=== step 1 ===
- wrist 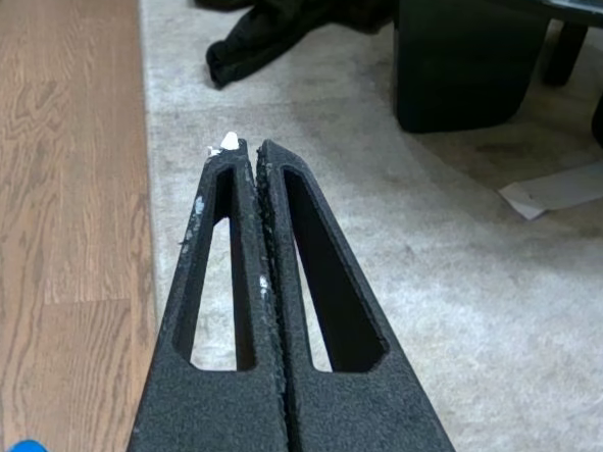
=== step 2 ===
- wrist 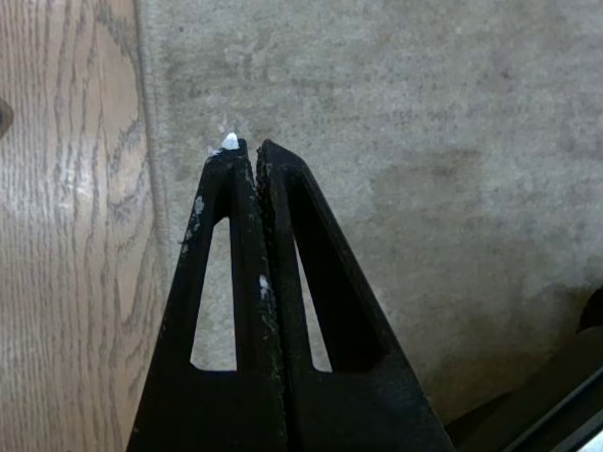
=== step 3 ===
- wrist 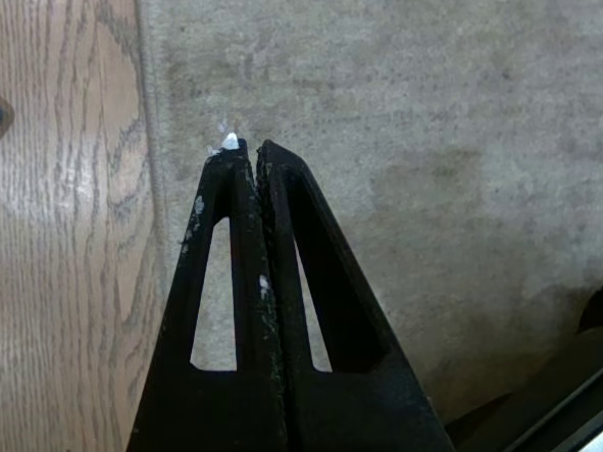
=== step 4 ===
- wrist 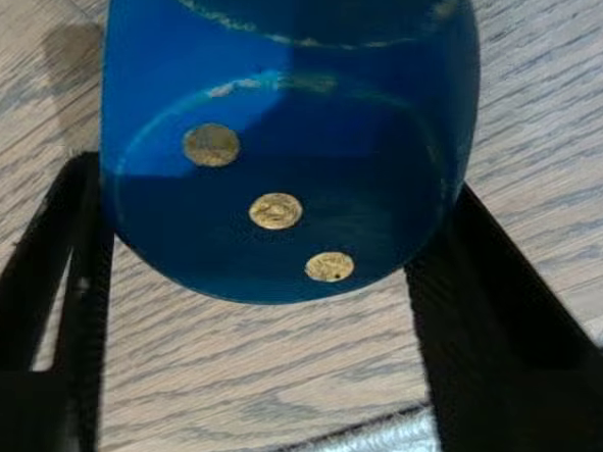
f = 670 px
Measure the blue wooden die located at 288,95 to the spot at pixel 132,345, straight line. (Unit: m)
Measured in 3D, the distance from the blue wooden die located at 288,95 to the spot at pixel 132,345 is 0.14 m.
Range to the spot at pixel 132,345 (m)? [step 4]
The range from the camera to the spot at pixel 132,345 is 0.21 m.
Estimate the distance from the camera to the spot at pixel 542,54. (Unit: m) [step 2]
The distance between the camera and the spot at pixel 542,54 comes out to 0.59 m.
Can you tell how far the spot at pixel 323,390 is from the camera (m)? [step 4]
The spot at pixel 323,390 has a depth from the camera of 0.24 m.
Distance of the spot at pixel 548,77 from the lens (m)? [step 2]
Relative to the camera, the spot at pixel 548,77 sits at a depth of 0.59 m.
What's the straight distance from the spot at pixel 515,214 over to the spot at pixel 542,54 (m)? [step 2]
The distance from the spot at pixel 515,214 to the spot at pixel 542,54 is 0.14 m.
